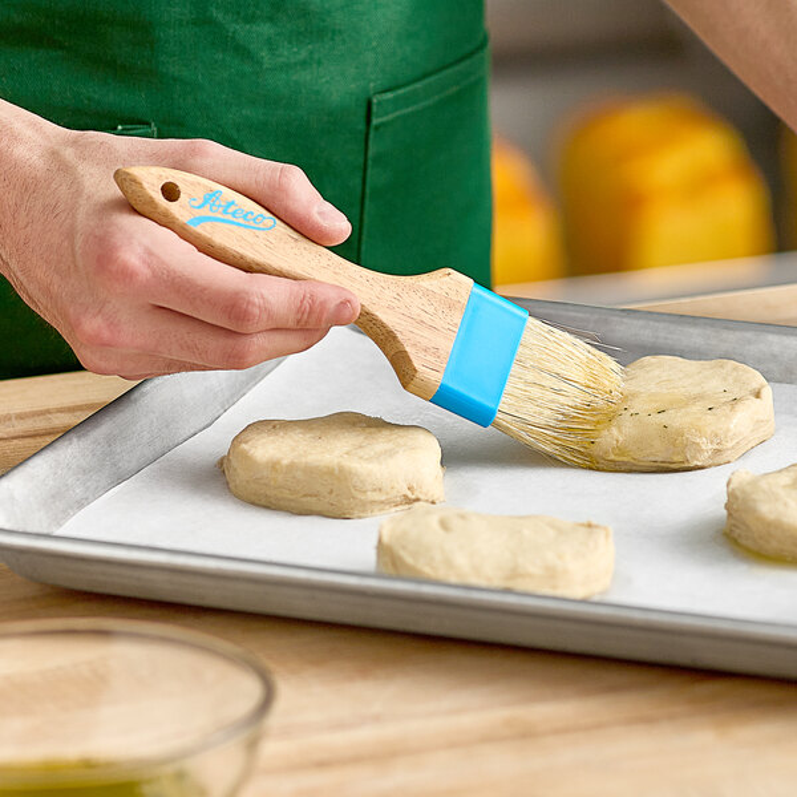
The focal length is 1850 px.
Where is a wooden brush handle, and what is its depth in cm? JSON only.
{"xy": [295, 257], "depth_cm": 72.5}
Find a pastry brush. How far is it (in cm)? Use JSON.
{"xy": [413, 322], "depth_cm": 74.6}
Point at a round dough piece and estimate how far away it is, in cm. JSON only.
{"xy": [498, 551], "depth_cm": 64.1}
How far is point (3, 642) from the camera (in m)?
0.538
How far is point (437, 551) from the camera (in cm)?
64.0
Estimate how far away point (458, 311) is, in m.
0.753
